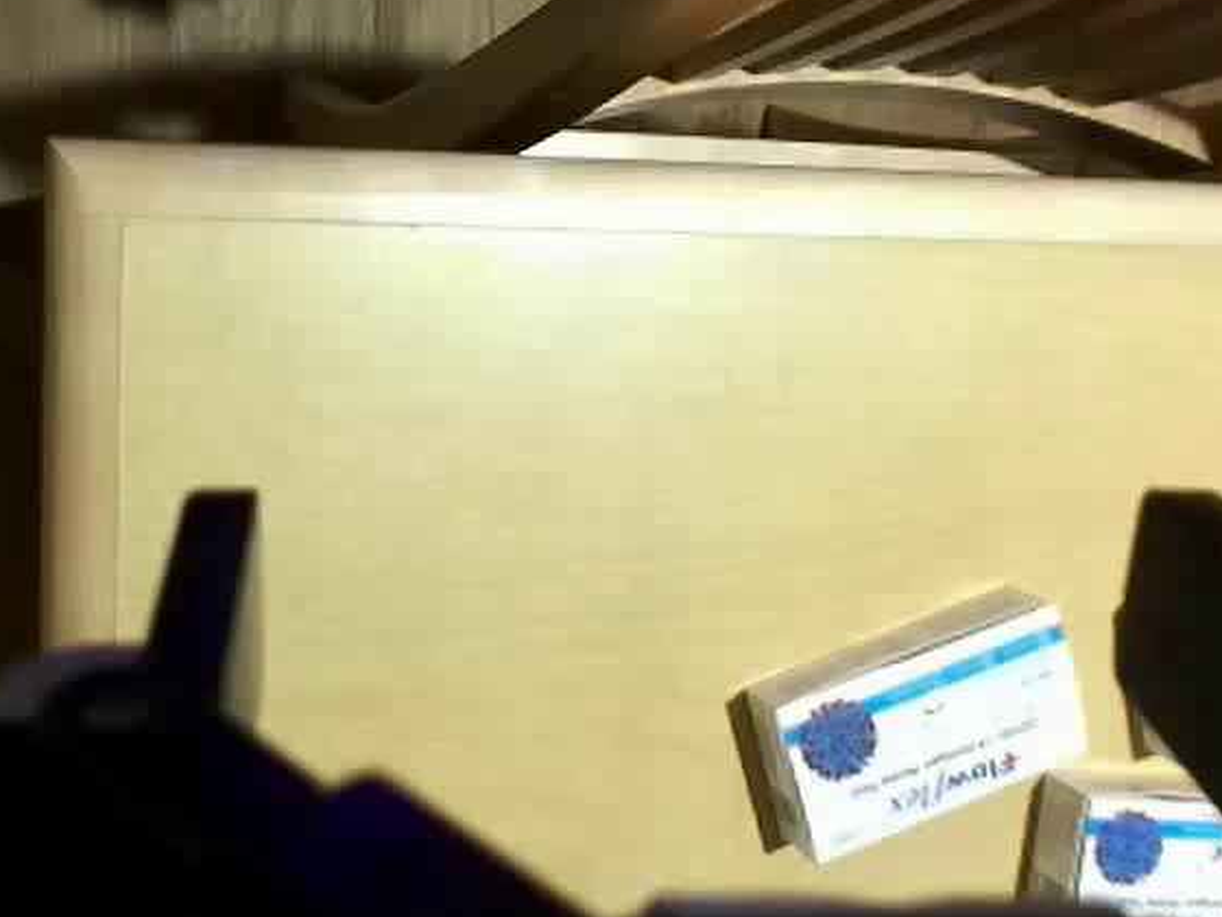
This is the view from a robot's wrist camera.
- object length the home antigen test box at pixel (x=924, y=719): 0.127 metres
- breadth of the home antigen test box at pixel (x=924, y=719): 0.071 metres
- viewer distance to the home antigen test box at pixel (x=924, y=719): 0.602 metres
